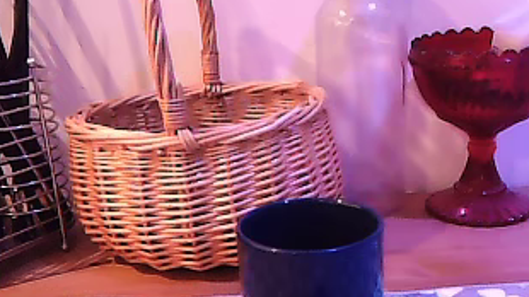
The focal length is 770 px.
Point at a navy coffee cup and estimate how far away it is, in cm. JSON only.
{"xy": [313, 284], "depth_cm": 37.9}
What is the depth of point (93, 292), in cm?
59.2
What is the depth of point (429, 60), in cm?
60.2
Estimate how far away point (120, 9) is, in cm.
69.3
